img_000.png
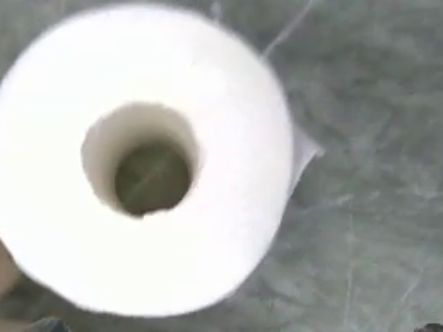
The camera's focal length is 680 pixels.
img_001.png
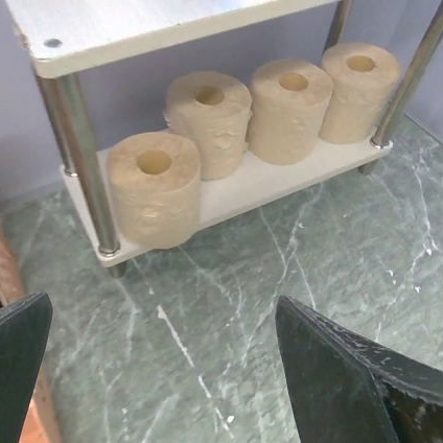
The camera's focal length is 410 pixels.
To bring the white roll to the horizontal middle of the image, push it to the left.
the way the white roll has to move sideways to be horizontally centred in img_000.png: right.
